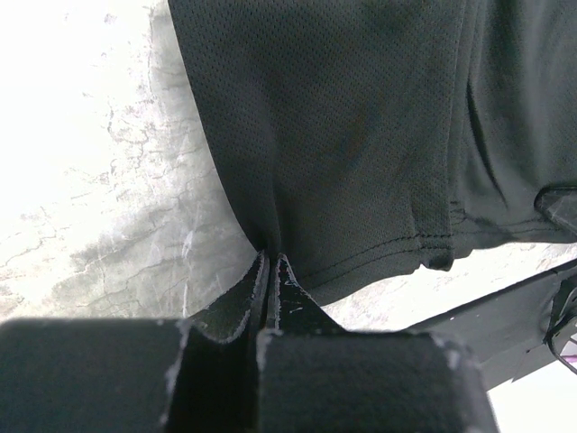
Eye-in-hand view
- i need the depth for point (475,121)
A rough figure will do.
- 162 mm.
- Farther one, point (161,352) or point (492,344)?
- Point (492,344).
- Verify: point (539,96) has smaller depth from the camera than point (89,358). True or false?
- False.
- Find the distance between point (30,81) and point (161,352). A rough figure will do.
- 99 mm.
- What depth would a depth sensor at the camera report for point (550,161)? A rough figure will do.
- 193 mm.
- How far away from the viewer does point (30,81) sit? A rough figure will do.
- 95 mm.
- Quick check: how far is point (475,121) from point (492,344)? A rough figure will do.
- 204 mm.
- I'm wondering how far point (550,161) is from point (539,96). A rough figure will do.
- 43 mm.
